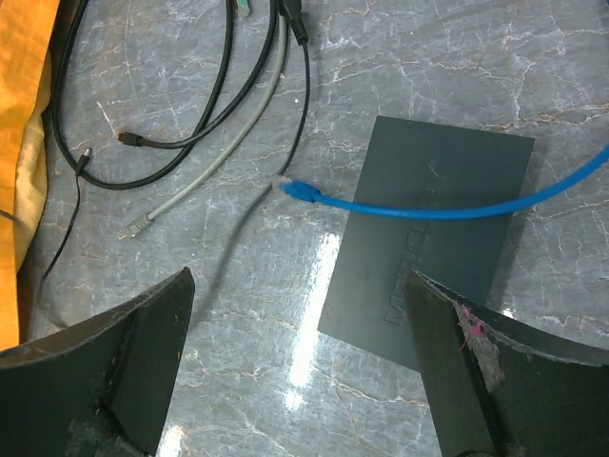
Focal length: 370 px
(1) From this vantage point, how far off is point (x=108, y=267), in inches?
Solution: 15.5 inches.
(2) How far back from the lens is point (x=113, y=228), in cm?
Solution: 39.5 centimetres.
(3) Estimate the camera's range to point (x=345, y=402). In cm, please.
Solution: 27.7 centimetres.
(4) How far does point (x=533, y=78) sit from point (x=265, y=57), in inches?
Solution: 8.3 inches.
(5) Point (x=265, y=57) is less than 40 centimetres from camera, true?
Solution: Yes.
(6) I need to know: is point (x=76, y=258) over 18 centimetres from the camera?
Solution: Yes.
